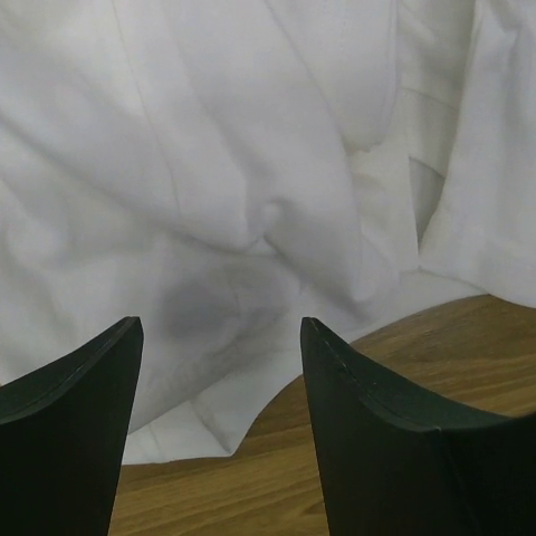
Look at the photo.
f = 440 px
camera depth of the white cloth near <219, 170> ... 15 cm
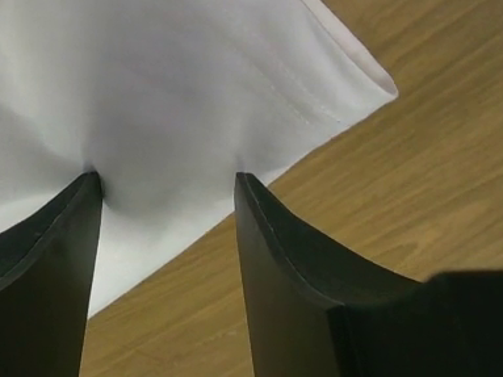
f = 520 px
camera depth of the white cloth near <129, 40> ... 13 cm
